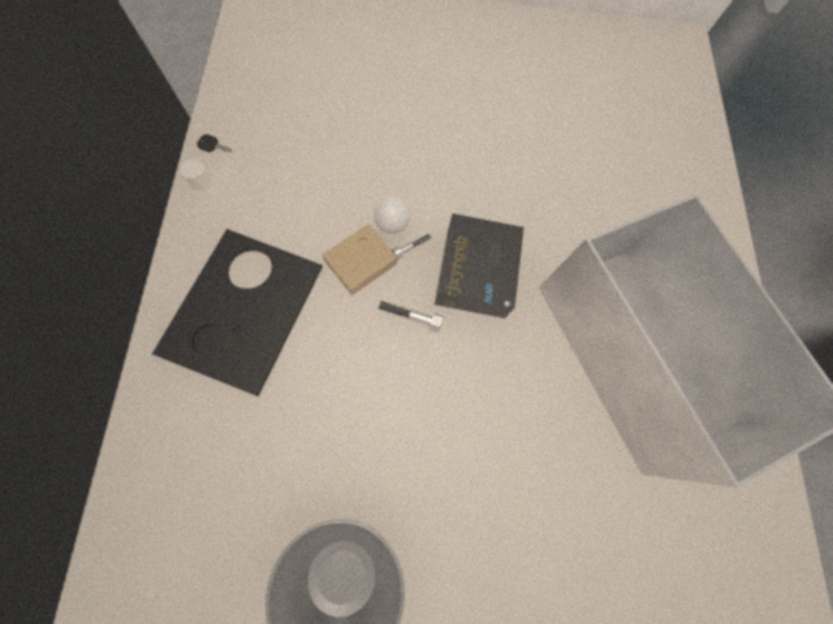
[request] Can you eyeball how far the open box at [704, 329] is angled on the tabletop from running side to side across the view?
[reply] Approx. 66°.
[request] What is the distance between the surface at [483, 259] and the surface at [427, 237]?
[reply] Approx. 0.078 meters.
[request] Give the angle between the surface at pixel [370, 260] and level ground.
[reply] Approx. 0°.
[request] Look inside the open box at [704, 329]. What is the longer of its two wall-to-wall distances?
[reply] Approx. 0.222 meters.
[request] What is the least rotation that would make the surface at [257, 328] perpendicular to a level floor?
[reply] Approx. 90°.
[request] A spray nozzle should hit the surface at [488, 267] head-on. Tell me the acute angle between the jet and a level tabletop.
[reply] Approx. 90°.
